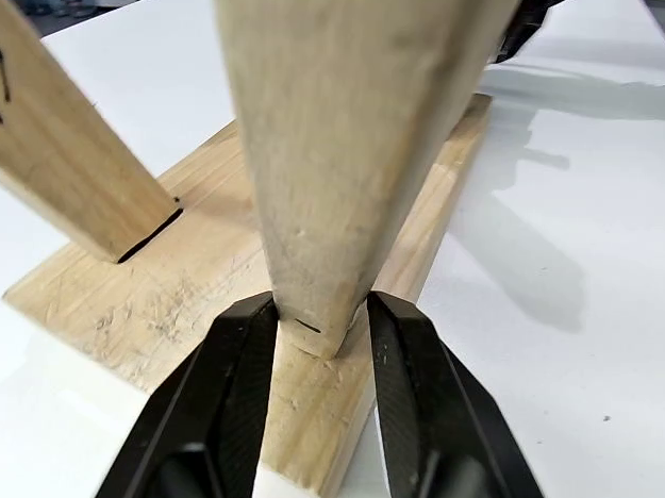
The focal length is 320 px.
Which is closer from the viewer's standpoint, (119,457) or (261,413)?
(119,457)

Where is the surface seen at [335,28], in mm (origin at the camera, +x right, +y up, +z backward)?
(0, 21, -32)

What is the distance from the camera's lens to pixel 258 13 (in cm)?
3.3

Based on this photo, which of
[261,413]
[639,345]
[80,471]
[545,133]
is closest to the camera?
[261,413]

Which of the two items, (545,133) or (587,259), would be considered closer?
(587,259)

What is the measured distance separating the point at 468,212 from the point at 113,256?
182 mm

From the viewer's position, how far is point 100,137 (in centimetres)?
12.5

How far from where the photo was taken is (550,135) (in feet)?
0.795

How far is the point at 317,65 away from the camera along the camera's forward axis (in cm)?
3.5

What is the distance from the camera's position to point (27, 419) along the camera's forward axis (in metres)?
0.114

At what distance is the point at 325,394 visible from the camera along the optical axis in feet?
0.332

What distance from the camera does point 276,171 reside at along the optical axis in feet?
0.160

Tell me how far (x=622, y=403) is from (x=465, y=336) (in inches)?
2.30

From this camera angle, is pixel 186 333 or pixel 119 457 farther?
pixel 186 333

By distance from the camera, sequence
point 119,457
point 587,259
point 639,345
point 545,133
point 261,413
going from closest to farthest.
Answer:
point 119,457
point 261,413
point 639,345
point 587,259
point 545,133

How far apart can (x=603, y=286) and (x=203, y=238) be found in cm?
19.0

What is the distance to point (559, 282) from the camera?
154mm

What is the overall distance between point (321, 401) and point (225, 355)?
0.158ft

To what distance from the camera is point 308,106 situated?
0.039 metres

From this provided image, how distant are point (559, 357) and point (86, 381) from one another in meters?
0.189

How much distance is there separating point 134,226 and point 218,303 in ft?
0.185

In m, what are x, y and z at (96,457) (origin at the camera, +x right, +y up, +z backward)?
(-0.082, -0.072, -0.106)

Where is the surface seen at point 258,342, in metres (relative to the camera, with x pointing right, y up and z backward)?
(-0.018, -0.022, -0.075)
